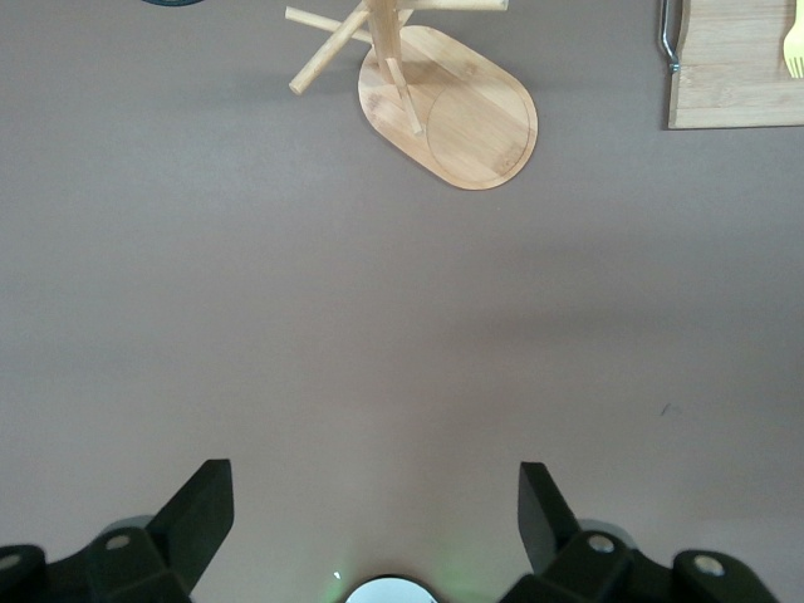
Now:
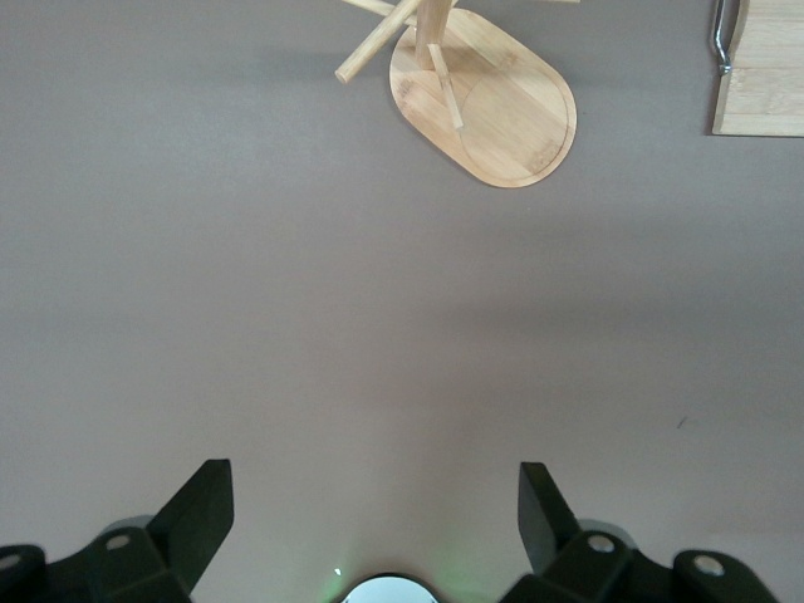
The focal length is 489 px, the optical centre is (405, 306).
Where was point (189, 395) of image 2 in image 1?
[184, 405]
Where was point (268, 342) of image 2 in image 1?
[258, 350]
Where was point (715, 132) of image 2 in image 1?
[671, 127]
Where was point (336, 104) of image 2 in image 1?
[310, 121]
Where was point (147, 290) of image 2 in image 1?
[141, 306]
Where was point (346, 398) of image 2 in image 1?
[335, 401]
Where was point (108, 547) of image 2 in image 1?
on the gripper
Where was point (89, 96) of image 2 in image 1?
[81, 126]
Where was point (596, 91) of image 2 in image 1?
[554, 94]
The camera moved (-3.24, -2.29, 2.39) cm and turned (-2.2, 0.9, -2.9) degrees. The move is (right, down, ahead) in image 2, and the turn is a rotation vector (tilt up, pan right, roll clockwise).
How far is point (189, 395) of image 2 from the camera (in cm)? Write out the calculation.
Same point in image 1: (184, 405)
Lens distortion: small
Without the rotation = (184, 405) rotated by (2.2, -0.9, 2.9) degrees = (172, 375)
Parallax in y = 375 - 395 = -20 px
Pixels from centre = 375 - 306 = 69 px
Depth = (focal length · move down - pixels from centre · move ahead) / parallax = (489 · (-2.29) - 69 · 2.39) / (-20) = (-1119.81 - 164.91) / (-20) = -1284.72 / (-20) = 64.2 cm
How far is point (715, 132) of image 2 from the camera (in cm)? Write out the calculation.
Same point in image 1: (671, 127)
Lens distortion: small
Without the rotation = (671, 127) rotated by (2.2, -0.9, 2.9) degrees = (674, 121)
Parallax in x = 674 - 715 = -41 px
Pixels from centre = 674 - 405 = 269 px
Depth = (focal length · move right - pixels from centre · move ahead) / parallax = (489 · (-3.24) - 269 · 2.39) / (-41) = (-1584.36 - 642.91) / (-41) = -2227.27 / (-41) = 54.3 cm
